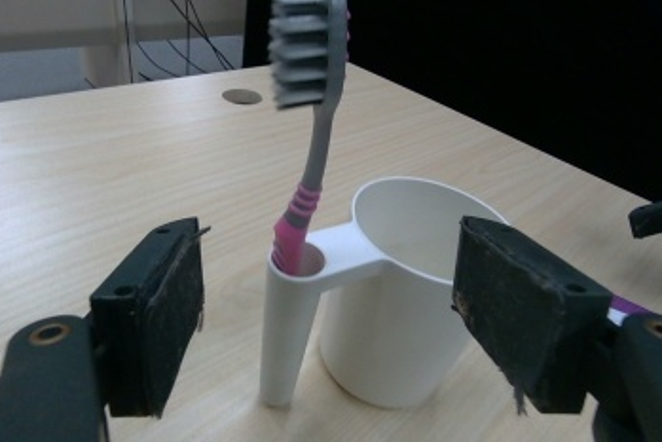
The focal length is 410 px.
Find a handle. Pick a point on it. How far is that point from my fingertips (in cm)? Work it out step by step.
Where the fingertips would meet: at (333, 241), depth: about 11.4 cm
Handle: at (344, 258), depth: about 15.4 cm
Forward = object depth - fingertip depth = 15.4 - 11.4 = 4.0 cm
Right of the fingertips: about 0.8 cm
Down from the fingertips: about 0.9 cm
Straight-line distance = sqrt(forward^2 + right^2 + down^2) = sqrt(4.0^2 + 0.8^2 + 0.9^2) = 4.2 cm
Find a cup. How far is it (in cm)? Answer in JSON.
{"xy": [380, 258], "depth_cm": 15.7}
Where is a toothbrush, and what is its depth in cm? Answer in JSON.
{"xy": [310, 10], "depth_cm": 9.4}
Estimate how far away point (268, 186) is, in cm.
36.1
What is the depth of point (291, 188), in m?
0.363
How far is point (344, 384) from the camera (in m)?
0.212
